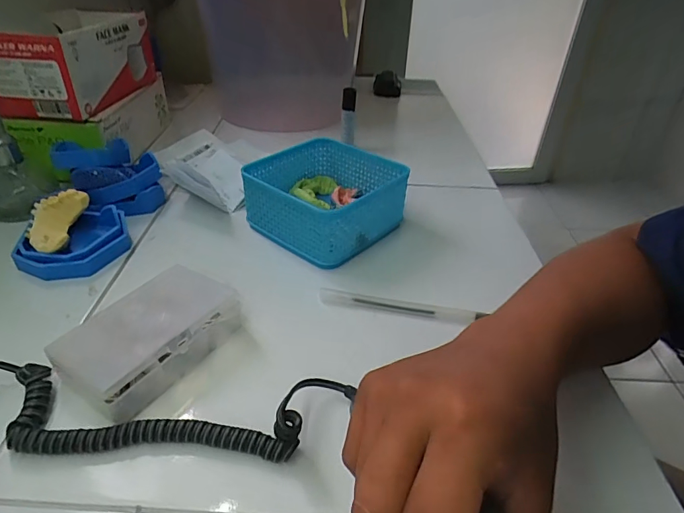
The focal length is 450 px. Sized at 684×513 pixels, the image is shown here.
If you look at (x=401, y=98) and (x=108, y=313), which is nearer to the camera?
(x=108, y=313)

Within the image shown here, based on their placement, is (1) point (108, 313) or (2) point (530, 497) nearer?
(2) point (530, 497)

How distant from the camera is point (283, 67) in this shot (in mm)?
822

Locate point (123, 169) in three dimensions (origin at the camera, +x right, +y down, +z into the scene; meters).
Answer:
(-0.240, -0.095, 0.480)

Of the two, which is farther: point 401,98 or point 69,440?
point 401,98

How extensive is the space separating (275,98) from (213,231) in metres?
0.605

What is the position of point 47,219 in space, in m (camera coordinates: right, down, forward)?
(-0.282, -0.036, 0.413)

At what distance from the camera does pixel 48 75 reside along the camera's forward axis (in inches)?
17.54

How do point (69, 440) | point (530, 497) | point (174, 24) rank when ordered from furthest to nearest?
point (174, 24) → point (69, 440) → point (530, 497)

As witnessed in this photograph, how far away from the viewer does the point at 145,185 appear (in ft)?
1.565

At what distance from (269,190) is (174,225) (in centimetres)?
12.1

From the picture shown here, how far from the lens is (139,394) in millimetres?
293

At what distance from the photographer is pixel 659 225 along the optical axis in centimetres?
34.2

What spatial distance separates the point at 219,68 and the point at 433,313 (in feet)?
2.402

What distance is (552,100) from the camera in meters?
2.121

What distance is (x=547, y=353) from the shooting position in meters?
0.230

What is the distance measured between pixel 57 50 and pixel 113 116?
8.9 centimetres

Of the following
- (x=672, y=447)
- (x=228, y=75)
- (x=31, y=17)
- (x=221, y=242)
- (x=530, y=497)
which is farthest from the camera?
(x=228, y=75)

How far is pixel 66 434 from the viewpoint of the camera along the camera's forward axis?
0.863 feet

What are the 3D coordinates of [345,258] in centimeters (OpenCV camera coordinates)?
(0.3, 0.2, 42.3)

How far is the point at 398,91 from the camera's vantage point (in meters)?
0.883

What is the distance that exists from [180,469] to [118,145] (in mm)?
371

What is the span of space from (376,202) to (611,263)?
0.193 m
